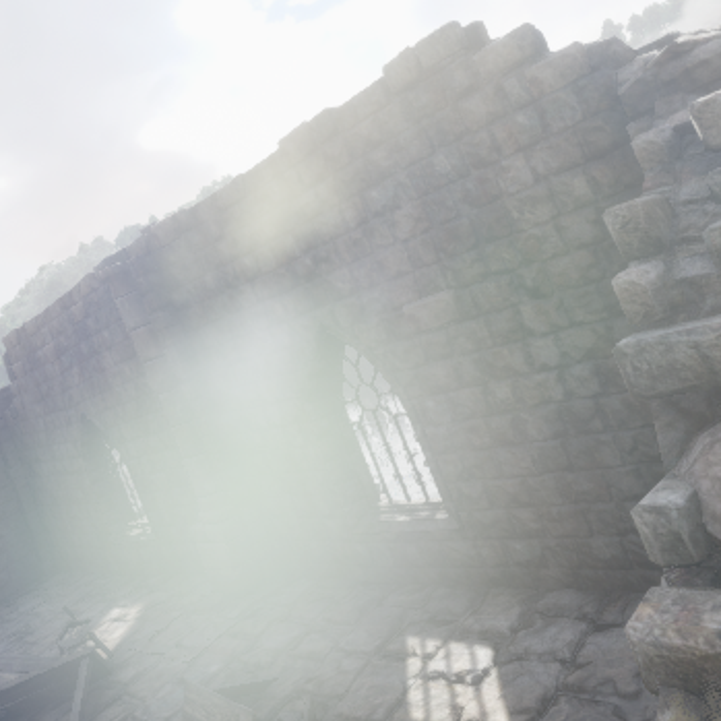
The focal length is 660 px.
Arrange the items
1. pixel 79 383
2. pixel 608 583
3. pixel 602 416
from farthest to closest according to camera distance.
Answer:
pixel 79 383 > pixel 608 583 > pixel 602 416

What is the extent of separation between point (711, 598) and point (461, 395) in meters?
5.32

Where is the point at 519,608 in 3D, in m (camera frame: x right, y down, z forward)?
(1.92, 3.06, 9.25)

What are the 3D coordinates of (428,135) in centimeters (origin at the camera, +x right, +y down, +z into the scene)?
(82, -280, 808)

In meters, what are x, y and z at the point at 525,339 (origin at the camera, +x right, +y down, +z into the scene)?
(1.93, -0.30, 8.37)

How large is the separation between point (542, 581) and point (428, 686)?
6.96 ft

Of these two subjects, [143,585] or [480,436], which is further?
[143,585]

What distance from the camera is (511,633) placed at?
347 inches

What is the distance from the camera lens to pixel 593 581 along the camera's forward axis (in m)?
9.03

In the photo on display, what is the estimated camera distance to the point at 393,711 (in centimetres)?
814

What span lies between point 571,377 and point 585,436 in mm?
732

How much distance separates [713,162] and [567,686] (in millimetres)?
5344

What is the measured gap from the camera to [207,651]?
36.3 ft

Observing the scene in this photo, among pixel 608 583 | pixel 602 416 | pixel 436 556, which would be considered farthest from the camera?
pixel 436 556

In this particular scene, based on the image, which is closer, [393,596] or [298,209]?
[298,209]

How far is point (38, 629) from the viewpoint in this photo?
15364 millimetres

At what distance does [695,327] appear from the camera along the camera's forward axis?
13.9 feet

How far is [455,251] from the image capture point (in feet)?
27.8

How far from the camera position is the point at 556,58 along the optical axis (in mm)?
7022

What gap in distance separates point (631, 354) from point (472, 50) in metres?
4.59

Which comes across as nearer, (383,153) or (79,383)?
(383,153)

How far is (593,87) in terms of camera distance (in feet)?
22.9

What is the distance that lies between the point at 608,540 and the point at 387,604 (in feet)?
11.4
